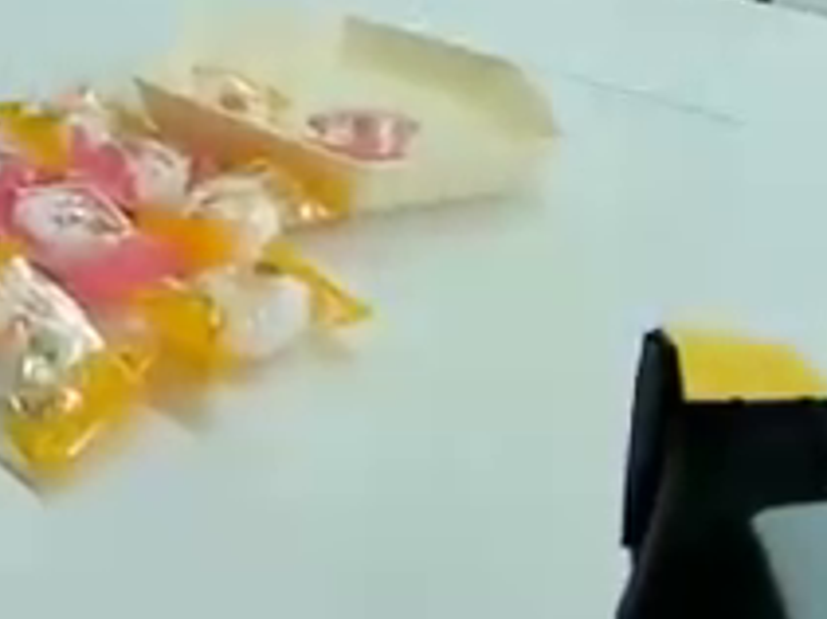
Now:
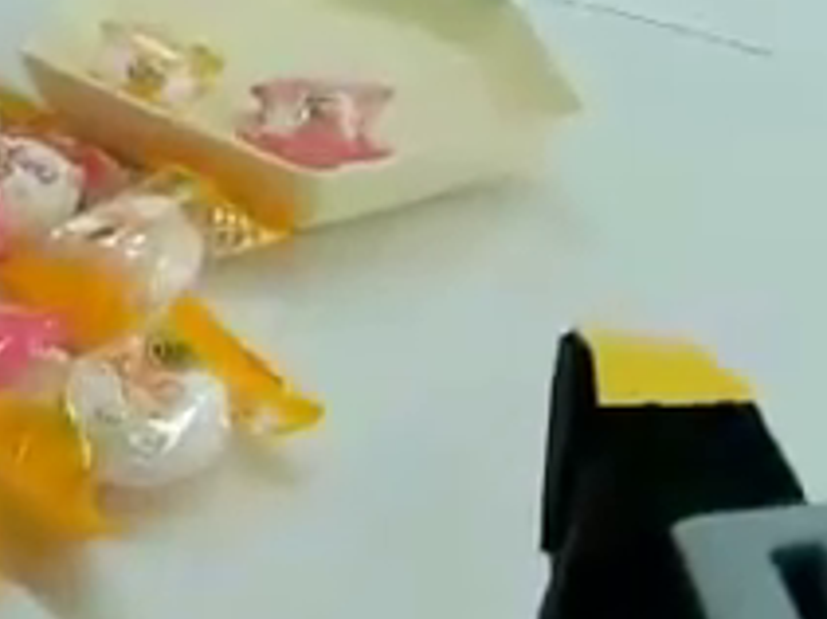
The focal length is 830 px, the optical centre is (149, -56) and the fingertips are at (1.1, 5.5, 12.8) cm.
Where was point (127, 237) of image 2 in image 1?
[227, 204]
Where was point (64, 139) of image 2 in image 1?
[171, 143]
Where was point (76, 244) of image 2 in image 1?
[193, 206]
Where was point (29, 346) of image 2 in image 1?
[167, 265]
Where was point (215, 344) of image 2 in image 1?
[296, 268]
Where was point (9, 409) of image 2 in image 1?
[160, 297]
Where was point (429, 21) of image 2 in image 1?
[452, 81]
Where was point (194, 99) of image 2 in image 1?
[268, 122]
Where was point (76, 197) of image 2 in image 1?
[186, 179]
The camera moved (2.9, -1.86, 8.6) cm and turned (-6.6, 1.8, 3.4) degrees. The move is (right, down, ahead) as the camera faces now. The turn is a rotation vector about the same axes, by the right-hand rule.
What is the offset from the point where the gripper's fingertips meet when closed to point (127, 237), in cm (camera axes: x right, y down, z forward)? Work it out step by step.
In image 1: (227, 204)
Lens distortion: small
With the camera's turn undone = (227, 204) rotated by (6.6, -1.8, -3.4) degrees = (211, 98)
Disparity in y = 98 - 237 = -139 px
Pixels from centre = 98 - (-56) = 154 px
Depth = (focal length * move down - pixels from centre * move ahead) / disparity = (830 * (-1.86) - 154 * 8.6) / (-139) = (-1543.8 - 1324.4) / (-139) = -2868.2 / (-139) = 20.6 cm
Right of the camera ~ -0.6 cm
Down from the camera ~ 7.6 cm
Offset = (right, down, depth) - fingertips = (-0.6, 7.6, 20.6) - (1.1, 5.5, 12.8) = (-1.7, 2.1, 7.8) cm
Between the fingers? no
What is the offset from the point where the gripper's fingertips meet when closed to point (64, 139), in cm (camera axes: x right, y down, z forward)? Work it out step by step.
In image 1: (171, 143)
Lens distortion: small
With the camera's turn undone = (171, 143) rotated by (6.6, -1.8, -3.4) degrees = (153, 43)
Disparity in y = 43 - 139 = -96 px
Pixels from centre = 43 - (-56) = 99 px
Depth = (focal length * move down - pixels from centre * move ahead) / disparity = (830 * (-1.86) - 99 * 8.6) / (-96) = (-1543.8 - 851.4) / (-96) = -2395.2 / (-96) = 24.9 cm
Right of the camera ~ -2.6 cm
Down from the camera ~ 6.0 cm
Offset = (right, down, depth) - fingertips = (-2.6, 6.0, 24.9) - (1.1, 5.5, 12.8) = (-3.7, 0.5, 12.1) cm
Between the fingers? no
